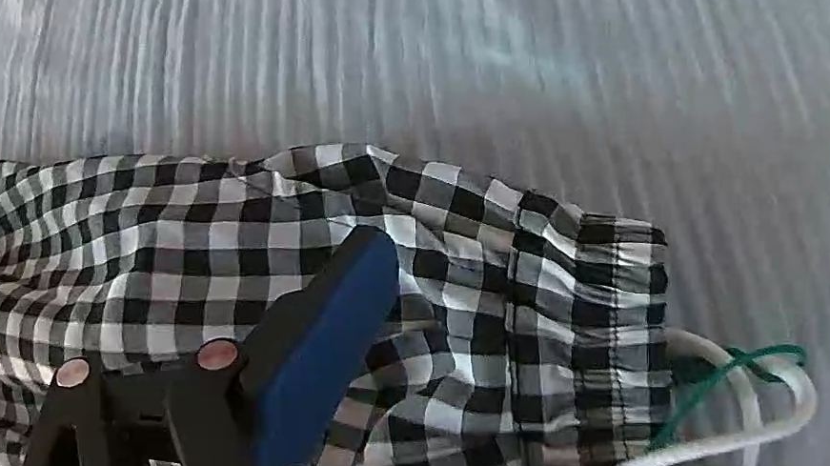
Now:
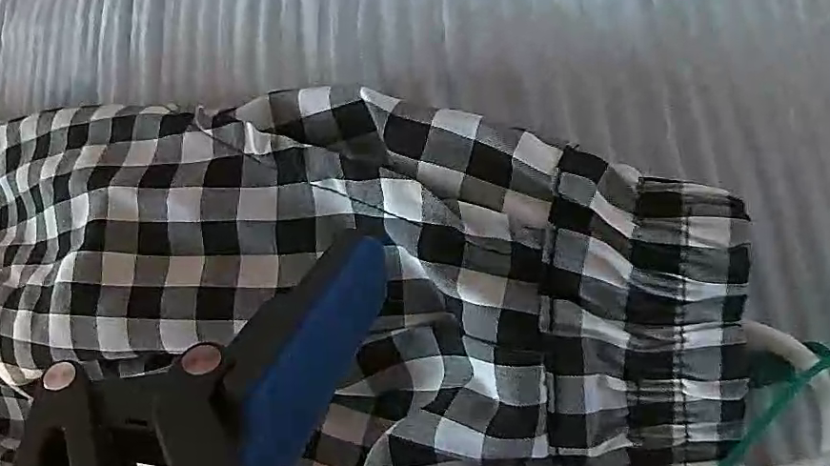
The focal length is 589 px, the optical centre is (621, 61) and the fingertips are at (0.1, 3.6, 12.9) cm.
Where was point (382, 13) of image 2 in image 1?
[381, 85]
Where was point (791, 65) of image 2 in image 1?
[712, 123]
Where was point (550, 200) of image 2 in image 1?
[513, 231]
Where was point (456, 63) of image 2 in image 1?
[442, 126]
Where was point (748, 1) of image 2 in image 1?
[677, 71]
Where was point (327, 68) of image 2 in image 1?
[337, 129]
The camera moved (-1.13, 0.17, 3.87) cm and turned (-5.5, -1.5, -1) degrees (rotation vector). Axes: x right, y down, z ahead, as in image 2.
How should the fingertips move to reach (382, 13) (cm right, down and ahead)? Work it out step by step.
Same point in image 1: (381, 85)
Lens distortion: too large to triangulate
Depth ≈ 15.4 cm
Right of the camera ≈ -6.7 cm
Down from the camera ≈ -1.3 cm
Offset = (right, down, depth) - fingertips = (-6.7, -1.3, 15.4) - (0.1, 3.6, 12.9) = (-6.8, -4.9, 2.5) cm
Between the fingers? no
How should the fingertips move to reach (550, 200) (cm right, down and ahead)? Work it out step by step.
Same point in image 1: (513, 231)
Lens distortion: too large to triangulate
Depth ≈ 12.0 cm
Right of the camera = (x - centre x) × depth / focal length = (550 - 621) × 12.0 / 589 = -1.4 cm
Down from the camera = (y - centre y) × depth / focal length = (200 - 61) × 12.0 / 589 = 2.8 cm
Offset = (right, down, depth) - fingertips = (-1.4, 2.8, 12.0) - (0.1, 3.6, 12.9) = (-1.5, -0.8, -0.9) cm
Between the fingers? yes
